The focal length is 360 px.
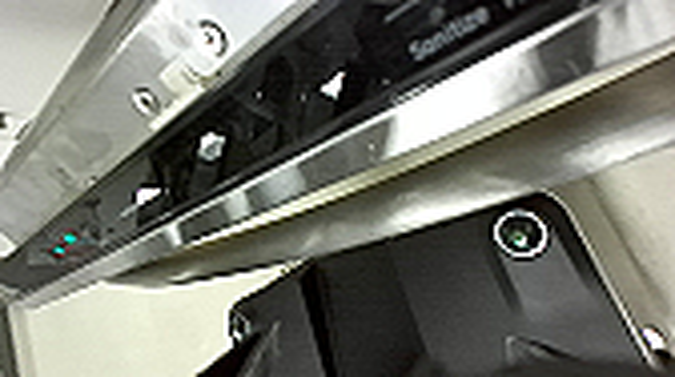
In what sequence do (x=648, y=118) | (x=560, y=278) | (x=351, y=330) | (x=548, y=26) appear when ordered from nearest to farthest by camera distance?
(x=548, y=26)
(x=648, y=118)
(x=560, y=278)
(x=351, y=330)

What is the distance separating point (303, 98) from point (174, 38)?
73 mm

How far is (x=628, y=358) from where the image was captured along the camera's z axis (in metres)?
0.35

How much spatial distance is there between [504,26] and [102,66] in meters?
0.21

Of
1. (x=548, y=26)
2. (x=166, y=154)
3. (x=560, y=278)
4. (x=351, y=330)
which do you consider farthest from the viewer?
(x=351, y=330)

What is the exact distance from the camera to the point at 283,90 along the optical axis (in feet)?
0.65

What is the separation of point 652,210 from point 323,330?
21.98 inches

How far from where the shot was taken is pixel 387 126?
0.18 metres

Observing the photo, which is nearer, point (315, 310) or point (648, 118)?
point (648, 118)

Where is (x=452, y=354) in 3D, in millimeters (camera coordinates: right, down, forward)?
(147, 213, 462)

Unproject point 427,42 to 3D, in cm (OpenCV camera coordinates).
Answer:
(4.0, -6.4, 15.9)

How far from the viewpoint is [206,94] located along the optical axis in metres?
0.20

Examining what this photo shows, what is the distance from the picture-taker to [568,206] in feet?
1.33

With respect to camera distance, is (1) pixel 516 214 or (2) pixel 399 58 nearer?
(2) pixel 399 58

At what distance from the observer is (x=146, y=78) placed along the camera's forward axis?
203mm

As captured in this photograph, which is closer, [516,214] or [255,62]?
[255,62]

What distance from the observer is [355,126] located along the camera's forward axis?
18.9 centimetres

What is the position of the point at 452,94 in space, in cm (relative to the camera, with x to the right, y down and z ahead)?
(5.2, -4.3, 16.3)

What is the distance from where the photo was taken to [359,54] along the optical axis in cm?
17.3

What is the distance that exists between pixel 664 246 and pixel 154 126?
2.344ft

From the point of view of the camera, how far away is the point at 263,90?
0.652ft

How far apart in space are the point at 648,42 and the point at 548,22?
0.112 feet

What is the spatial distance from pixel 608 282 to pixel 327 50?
388 millimetres
